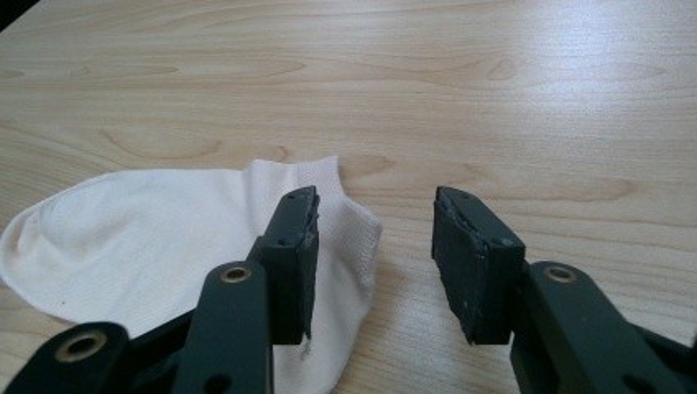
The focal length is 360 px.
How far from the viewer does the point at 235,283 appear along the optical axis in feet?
0.214

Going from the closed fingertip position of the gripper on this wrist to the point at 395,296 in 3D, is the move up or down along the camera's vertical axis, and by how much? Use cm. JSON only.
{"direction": "down", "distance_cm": 2.7}

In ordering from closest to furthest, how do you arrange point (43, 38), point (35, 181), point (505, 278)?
point (505, 278) → point (35, 181) → point (43, 38)

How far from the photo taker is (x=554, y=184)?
0.411 feet

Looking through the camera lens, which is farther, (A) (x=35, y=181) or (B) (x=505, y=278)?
(A) (x=35, y=181)

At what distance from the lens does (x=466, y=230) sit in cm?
7.9

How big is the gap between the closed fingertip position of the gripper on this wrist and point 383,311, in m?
0.032

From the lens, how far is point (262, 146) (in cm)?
17.6

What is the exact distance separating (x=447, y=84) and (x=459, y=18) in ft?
0.168

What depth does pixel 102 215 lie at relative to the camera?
169 millimetres

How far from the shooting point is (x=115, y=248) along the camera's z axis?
0.160m

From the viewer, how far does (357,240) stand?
112 mm

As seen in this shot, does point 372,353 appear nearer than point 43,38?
Yes

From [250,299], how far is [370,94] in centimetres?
13.6

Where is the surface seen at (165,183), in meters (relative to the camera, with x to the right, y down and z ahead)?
(-0.089, -0.007, 0.173)

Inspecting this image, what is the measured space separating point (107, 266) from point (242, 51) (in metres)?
0.149

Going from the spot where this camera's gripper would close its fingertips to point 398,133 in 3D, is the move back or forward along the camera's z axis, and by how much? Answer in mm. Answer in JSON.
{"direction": "forward", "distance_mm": 45}

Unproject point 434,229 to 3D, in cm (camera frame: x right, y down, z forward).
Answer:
(2.4, 0.9, 10.0)

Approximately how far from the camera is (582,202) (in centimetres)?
11.9

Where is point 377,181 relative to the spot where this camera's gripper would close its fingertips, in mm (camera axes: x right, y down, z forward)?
(3, -13, 34)

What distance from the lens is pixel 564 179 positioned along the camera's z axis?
0.125 metres

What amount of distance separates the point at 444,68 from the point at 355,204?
91 mm

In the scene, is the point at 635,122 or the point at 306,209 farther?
the point at 635,122

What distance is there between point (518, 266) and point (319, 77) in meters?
0.153

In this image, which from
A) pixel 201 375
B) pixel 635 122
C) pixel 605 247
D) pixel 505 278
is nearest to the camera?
pixel 201 375

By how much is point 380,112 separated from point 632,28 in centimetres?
11.5

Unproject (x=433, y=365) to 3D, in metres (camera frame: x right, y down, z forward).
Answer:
(0.025, 0.050, 0.105)
